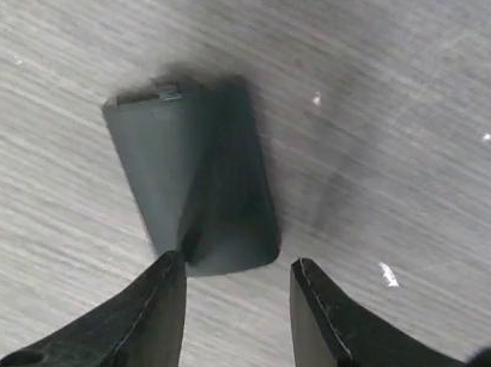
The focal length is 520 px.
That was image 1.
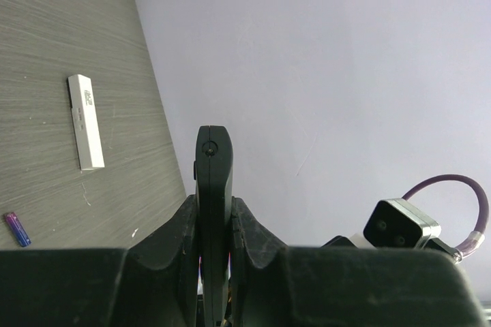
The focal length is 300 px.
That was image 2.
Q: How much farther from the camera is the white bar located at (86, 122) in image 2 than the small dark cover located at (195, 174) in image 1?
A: 32.0cm
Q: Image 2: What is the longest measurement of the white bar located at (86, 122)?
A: 15.3cm
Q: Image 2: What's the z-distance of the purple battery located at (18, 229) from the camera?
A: 33.9cm
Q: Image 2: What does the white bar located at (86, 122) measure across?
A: 3.6cm
